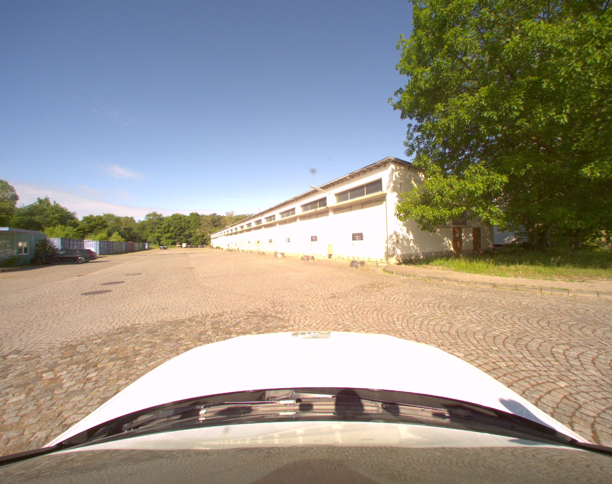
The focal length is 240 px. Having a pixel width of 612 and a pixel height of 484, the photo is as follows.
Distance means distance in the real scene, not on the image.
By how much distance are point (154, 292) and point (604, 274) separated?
14514mm

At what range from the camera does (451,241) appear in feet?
49.5

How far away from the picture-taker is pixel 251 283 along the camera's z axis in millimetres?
9472

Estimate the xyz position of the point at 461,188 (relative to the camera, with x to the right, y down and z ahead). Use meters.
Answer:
(5.21, -1.78, 8.10)

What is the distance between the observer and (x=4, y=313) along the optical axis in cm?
617

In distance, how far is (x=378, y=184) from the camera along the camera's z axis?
14125 mm

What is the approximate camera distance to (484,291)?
690cm

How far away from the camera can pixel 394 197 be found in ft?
42.5

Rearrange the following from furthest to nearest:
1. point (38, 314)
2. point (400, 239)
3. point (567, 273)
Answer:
point (400, 239)
point (567, 273)
point (38, 314)

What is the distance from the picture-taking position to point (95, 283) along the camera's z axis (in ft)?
35.6

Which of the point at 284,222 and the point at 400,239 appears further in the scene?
the point at 284,222

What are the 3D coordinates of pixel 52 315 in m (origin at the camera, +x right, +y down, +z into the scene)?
(-5.93, 1.69, 5.76)

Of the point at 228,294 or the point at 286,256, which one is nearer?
the point at 228,294

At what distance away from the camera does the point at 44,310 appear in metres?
6.27

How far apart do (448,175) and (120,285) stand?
45.5 ft

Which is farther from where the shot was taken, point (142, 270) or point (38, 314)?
point (142, 270)

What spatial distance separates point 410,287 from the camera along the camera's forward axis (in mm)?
7797

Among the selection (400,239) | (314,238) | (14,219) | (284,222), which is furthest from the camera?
(14,219)

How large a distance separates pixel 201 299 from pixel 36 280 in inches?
480

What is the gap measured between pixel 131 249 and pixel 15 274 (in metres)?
63.8

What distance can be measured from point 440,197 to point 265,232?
27723 mm

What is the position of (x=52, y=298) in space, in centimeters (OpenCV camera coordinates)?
(-785, 173, 761)

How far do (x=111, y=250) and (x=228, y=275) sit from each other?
51921 millimetres
